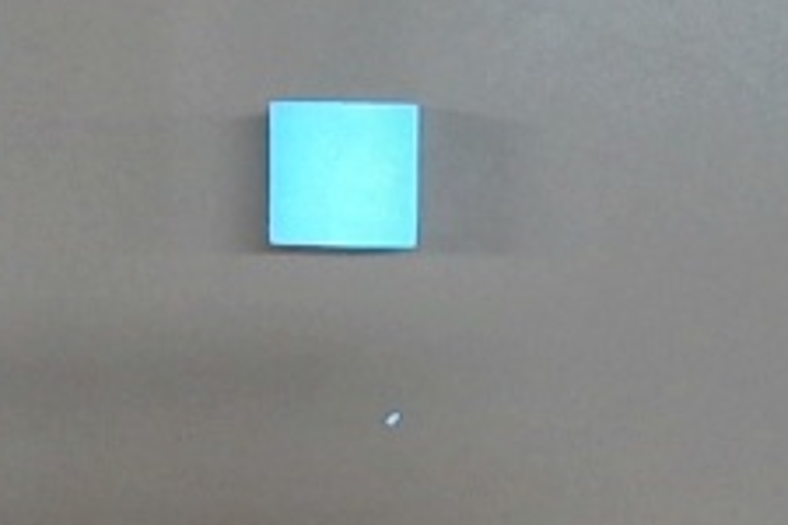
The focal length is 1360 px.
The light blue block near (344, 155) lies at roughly 0.553 m from the camera.
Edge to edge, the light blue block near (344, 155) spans 0.060 m.
